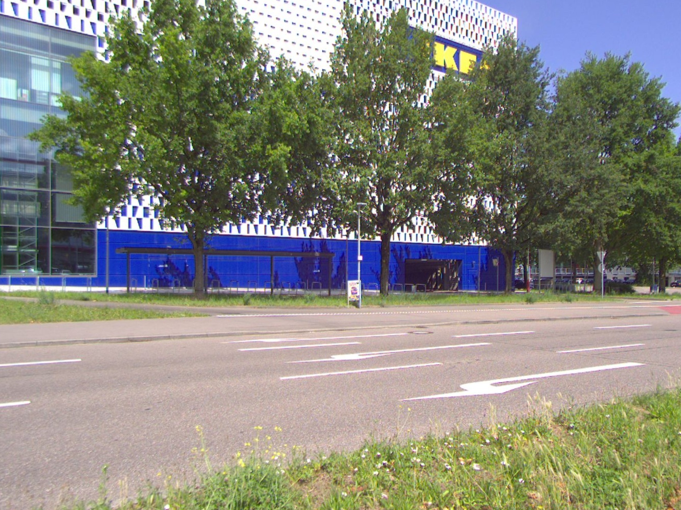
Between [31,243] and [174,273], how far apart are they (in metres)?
8.92

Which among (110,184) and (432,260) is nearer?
(110,184)

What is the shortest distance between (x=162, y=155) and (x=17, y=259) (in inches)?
587

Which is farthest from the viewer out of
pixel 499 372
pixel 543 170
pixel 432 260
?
pixel 432 260

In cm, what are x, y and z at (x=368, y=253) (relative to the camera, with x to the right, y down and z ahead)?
(248, -15, 4521)

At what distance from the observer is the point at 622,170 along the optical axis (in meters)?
39.5

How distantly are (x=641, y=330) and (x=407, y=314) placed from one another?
7904 millimetres

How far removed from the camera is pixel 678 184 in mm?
40997

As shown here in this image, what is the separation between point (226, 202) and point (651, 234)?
114 feet

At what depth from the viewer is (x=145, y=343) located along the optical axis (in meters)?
12.0

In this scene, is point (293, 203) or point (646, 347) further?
point (293, 203)

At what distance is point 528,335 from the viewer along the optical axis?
12812 millimetres

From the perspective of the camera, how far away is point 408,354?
9.41 m

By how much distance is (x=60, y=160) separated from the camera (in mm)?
22445

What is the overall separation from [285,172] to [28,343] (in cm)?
1293

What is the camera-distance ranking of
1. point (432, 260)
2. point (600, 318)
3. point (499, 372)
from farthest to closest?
point (432, 260), point (600, 318), point (499, 372)

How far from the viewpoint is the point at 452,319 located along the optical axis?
18118 mm

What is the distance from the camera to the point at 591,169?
32.1 metres

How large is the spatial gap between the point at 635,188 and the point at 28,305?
4022 cm

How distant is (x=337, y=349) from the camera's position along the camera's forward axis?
33.8 feet

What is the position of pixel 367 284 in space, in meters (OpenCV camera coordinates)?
(2.39, 2.61, 45.09)

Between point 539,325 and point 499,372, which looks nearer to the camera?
point 499,372

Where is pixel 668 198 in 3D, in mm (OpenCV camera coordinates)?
(26778, -4439, 41418)
